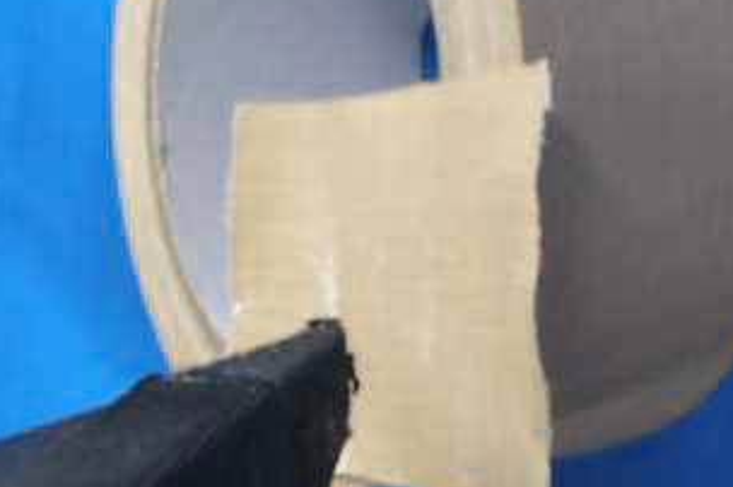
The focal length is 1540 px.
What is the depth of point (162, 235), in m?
0.23
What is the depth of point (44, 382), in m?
0.39
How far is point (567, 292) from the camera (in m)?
0.17
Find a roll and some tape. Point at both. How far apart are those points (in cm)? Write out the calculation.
Roll: at (613, 51), depth ≈ 16.9 cm
Tape: at (408, 297), depth ≈ 17.7 cm
Gap in the image plane ≈ 3.6 cm
Depth gap = 17.7 - 16.9 = 0.8 cm
Total distance = √(gap in the image plane² + depth gap²) = √(3.6² + 0.8²) = 3.7 cm
